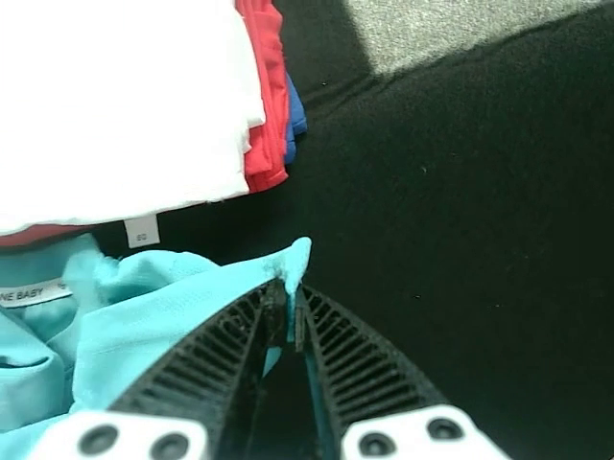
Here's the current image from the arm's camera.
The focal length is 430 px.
| 3D dist the blue shirt near (295, 109) to the spot at pixel (471, 267) | 6.0 in |
| the blue shirt near (295, 109) distance from lens | 10.1 in |
| distance camera to the spot at pixel (241, 304) | 4.8 in |
| the spot at pixel (598, 135) depth | 12.3 in |
| more remote of the spot at pixel (97, 136) and the spot at pixel (236, 310) | the spot at pixel (97, 136) |
| the spot at pixel (76, 69) depth from viewpoint | 7.2 in |
